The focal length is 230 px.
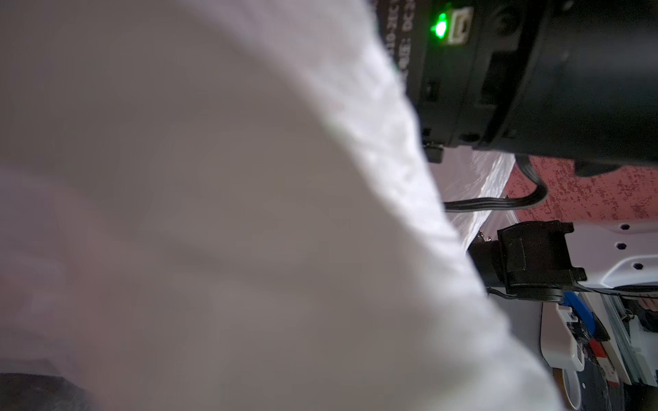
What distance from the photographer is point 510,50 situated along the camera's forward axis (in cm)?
6.3

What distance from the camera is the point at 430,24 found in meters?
0.066

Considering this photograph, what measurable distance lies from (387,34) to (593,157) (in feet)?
0.242

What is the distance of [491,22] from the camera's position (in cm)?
6.3

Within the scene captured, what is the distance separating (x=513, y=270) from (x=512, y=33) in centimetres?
28.8

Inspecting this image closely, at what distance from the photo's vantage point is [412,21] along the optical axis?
0.221ft

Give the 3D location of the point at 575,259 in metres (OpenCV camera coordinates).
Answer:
(0.252, 0.053, 0.232)

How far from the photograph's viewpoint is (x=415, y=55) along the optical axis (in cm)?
6.8

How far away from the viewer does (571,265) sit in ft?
0.767

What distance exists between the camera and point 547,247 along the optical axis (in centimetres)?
24.9

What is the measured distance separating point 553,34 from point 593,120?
2.6cm

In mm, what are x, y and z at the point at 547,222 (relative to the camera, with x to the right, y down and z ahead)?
(246, 20, 256)

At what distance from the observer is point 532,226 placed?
0.264 meters

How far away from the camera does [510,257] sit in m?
0.272

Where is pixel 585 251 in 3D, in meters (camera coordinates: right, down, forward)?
(0.257, 0.044, 0.228)
